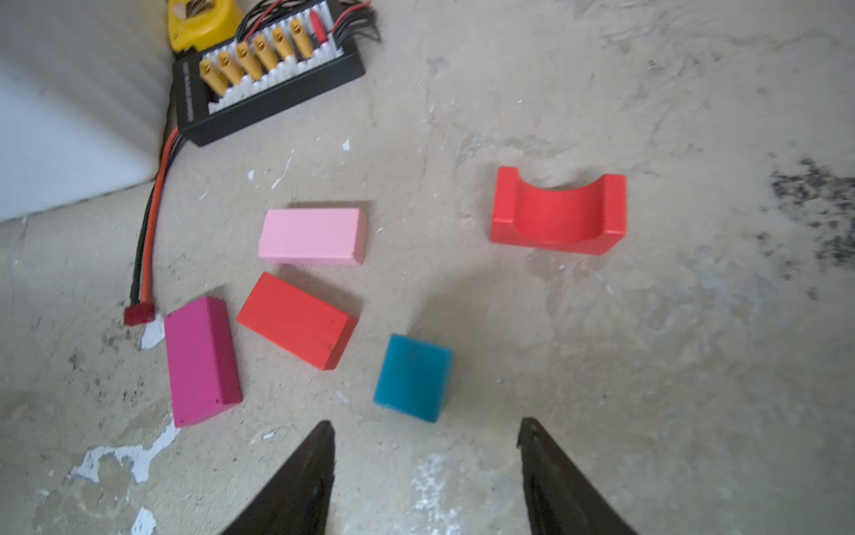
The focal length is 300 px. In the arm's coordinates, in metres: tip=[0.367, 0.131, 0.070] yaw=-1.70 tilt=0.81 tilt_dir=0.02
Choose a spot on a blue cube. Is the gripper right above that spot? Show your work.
Blue cube: at (412, 377)
Going straight down, the gripper lands at: (438, 418)
Gap right in the image ≈ -0.011 m
Gap up in the image ≈ 0.017 m
Image right, in the arm's axes = (cos(yaw), sin(yaw)) = (cos(-1.70), sin(-1.70)) = (-0.129, -0.992)
Image up, in the arm's axes = (-sin(yaw), cos(yaw)) = (0.992, -0.129)
Move = gap right × image right + gap up × image up = -0.011 × (-0.129, -0.992) + 0.017 × (0.992, -0.129) = (0.018, 0.009) m
Goal = tip + move = (0.367, 0.131) + (0.018, 0.009) = (0.385, 0.140) m
Distance to move = √(0.018² + 0.009²) = 0.02012 m
Lined up (within 0.02 m)? 0.02012 ≥ 0.02, so no
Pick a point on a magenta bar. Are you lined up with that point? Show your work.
Magenta bar: at (201, 361)
Going straight down, the gripper lands at: (438, 418)
Gap right in the image ≈ -0.129 m
Gap up in the image ≈ 0.026 m
Image right, in the arm's axes = (cos(yaw), sin(yaw)) = (cos(-1.70), sin(-1.70)) = (-0.129, -0.992)
Image up, in the arm's axes = (-sin(yaw), cos(yaw)) = (0.992, -0.129)
Move = gap right × image right + gap up × image up = -0.129 × (-0.129, -0.992) + 0.026 × (0.992, -0.129) = (0.042, 0.125) m
Goal = tip + move = (0.367, 0.131) + (0.042, 0.125) = (0.409, 0.256) m
Distance to move = √(0.042² + 0.125²) = 0.132 m
Lined up (within 0.02 m)? 0.132 ≥ 0.02, so no
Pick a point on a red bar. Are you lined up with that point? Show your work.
Red bar: at (295, 320)
Going straight down, the gripper lands at: (438, 418)
Gap right in the image ≈ -0.076 m
Gap up in the image ≈ 0.045 m
Image right, in the arm's axes = (cos(yaw), sin(yaw)) = (cos(-1.70), sin(-1.70)) = (-0.129, -0.992)
Image up, in the arm's axes = (-sin(yaw), cos(yaw)) = (0.992, -0.129)
Move = gap right × image right + gap up × image up = -0.076 × (-0.129, -0.992) + 0.045 × (0.992, -0.129) = (0.054, 0.070) m
Goal = tip + move = (0.367, 0.131) + (0.054, 0.070) = (0.421, 0.201) m
Distance to move = √(0.054² + 0.070²) = 0.088 m
Lined up (within 0.02 m)? 0.088 ≥ 0.02, so no
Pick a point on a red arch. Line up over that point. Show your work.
Red arch: at (557, 213)
Going straight down, the gripper lands at: (438, 418)
Gap right in the image ≈ 0.066 m
Gap up in the image ≈ 0.092 m
Image right, in the arm's axes = (cos(yaw), sin(yaw)) = (cos(-1.70), sin(-1.70)) = (-0.129, -0.992)
Image up, in the arm's axes = (-sin(yaw), cos(yaw)) = (0.992, -0.129)
Move = gap right × image right + gap up × image up = 0.066 × (-0.129, -0.992) + 0.092 × (0.992, -0.129) = (0.083, -0.077) m
Goal = tip + move = (0.367, 0.131) + (0.083, -0.077) = (0.450, 0.054) m
Distance to move = √(0.083² + (-0.077)²) = 0.113 m
Lined up already (within 0.02 m)? 0.113 ≥ 0.02, so no
